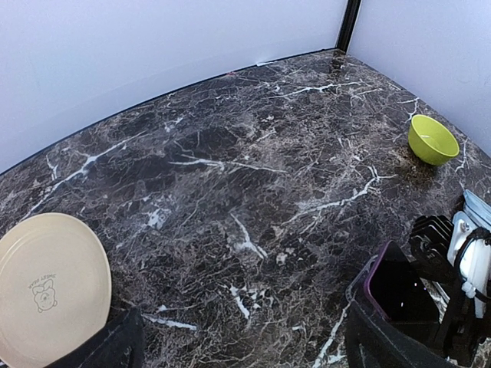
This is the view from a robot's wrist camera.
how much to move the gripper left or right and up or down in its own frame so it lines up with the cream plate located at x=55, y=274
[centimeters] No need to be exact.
left 22, down 11
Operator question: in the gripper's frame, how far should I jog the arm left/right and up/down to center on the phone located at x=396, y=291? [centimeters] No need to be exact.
right 15, down 10
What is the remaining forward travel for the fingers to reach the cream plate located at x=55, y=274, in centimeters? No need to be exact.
12
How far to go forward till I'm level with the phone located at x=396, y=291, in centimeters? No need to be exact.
9
